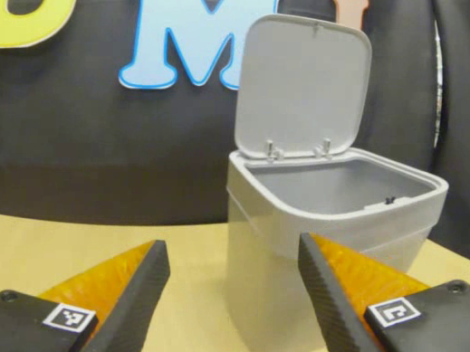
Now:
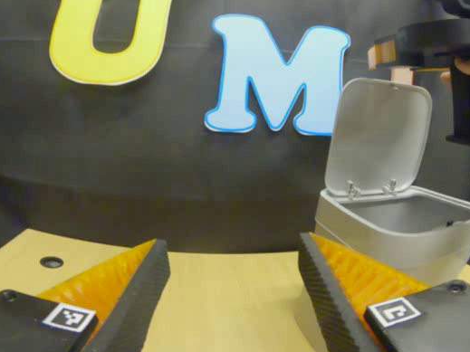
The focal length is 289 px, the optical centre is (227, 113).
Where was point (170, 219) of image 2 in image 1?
[93, 189]
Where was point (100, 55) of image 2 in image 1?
[14, 17]
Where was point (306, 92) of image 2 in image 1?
[233, 43]
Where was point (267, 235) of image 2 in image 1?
[194, 203]
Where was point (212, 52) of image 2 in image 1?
[128, 5]
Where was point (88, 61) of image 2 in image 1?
[1, 24]
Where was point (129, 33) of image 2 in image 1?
out of view
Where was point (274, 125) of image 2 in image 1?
[198, 79]
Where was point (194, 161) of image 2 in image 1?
[112, 125]
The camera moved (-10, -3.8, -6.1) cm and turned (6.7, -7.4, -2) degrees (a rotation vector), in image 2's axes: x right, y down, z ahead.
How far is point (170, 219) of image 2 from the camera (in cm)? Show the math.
Match in image 1: (93, 189)
Lens distortion: too large to triangulate
Depth by eye ≈ 68.5 cm
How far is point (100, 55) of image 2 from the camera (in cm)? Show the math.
Match in image 1: (14, 17)
Lens distortion: too large to triangulate
Depth by eye ≈ 63.2 cm
